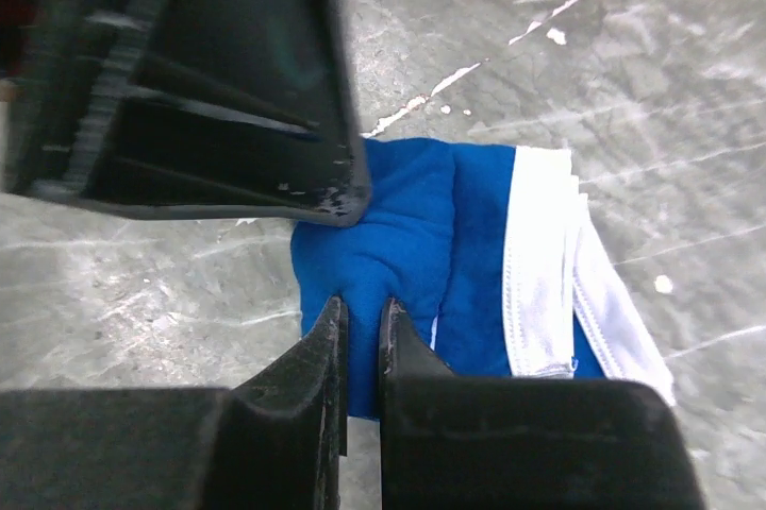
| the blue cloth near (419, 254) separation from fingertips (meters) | 0.024 |
